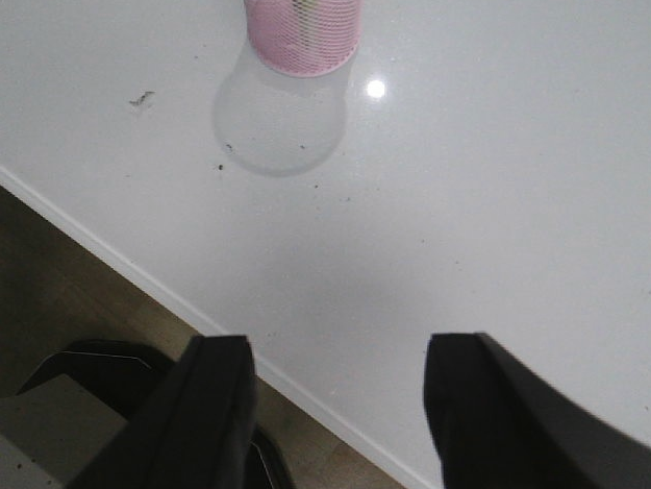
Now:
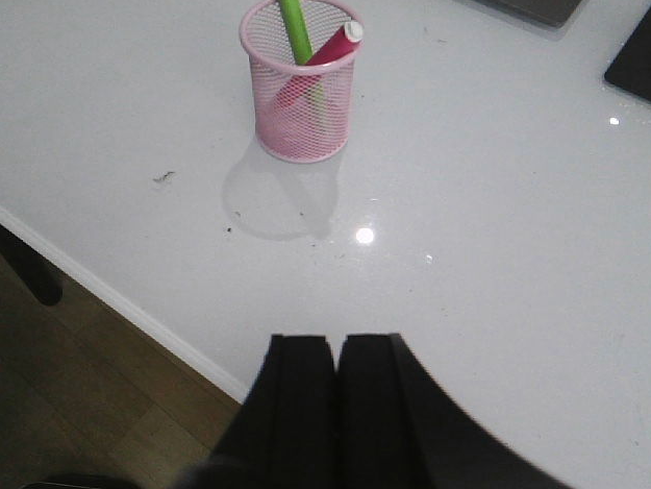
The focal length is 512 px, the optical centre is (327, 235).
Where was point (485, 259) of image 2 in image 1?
[511, 198]
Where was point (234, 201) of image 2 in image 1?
[226, 129]
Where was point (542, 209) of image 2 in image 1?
[581, 134]
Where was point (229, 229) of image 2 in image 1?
[221, 167]
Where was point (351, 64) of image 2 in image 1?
out of view
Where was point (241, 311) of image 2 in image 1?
[239, 263]
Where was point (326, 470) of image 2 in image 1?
on the gripper
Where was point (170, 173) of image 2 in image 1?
[148, 93]
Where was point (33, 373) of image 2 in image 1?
[45, 247]
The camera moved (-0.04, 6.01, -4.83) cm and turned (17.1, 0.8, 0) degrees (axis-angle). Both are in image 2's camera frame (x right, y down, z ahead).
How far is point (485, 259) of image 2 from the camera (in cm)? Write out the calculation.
In image 1: (511, 198)
Lens distortion: small
Without the rotation = (511, 198) rotated by (-17.1, -0.8, 0) degrees = (507, 353)
Parallax in y = 353 - 259 = 94 px
Pixels from centre = 353 - 235 = 118 px
Depth = (focal length * move down - pixels from centre * move ahead) / parallax = (512 * 6.01 - 118 * (-4.83)) / 94 = (3077.12 - (-569.94)) / 94 = 3647.06 / 94 = 38.8 cm
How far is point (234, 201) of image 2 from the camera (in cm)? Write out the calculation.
In image 1: (226, 129)
Lens distortion: small
Without the rotation = (226, 129) rotated by (-17.1, -0.8, 0) degrees = (220, 283)
Parallax in y = 283 - 201 = 82 px
Pixels from centre = 283 - 235 = 48 px
Depth = (focal length * move down - pixels from centre * move ahead) / parallax = (512 * 6.01 - 48 * (-4.83)) / 82 = (3077.12 - (-231.84)) / 82 = 3308.96 / 82 = 40.4 cm
